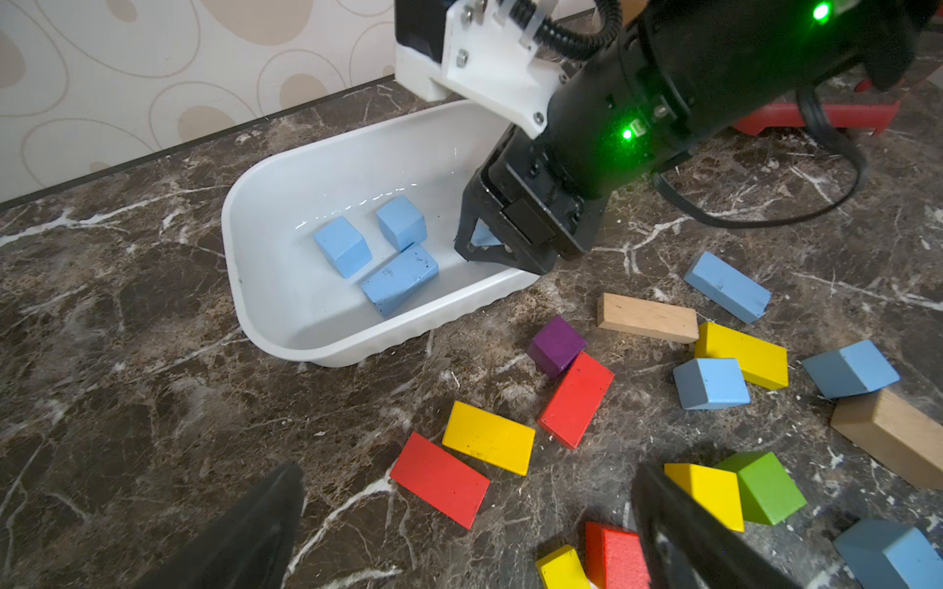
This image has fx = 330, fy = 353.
To make the yellow block located at <486, 436> bump the blue brick located at <725, 285> by a sideways shove, should the shove go leftward or rightward, as the camera sees it?
[A] leftward
[B] rightward
B
In a left-right mirrored copy of the photo, which side of the blue brick located at <725, 285> is the small red block located at <443, 481> on, right or left?
[A] left
[B] right
B
With image rows numbered from the top starting at zero, is the row number of the small red block located at <443, 481> smaller than that of the blue brick located at <725, 285>?
[A] yes
[B] no
B
Viewed upside down, would the small red block located at <443, 481> look higher in the photo than the blue brick located at <725, 285>?
[A] no
[B] yes
B
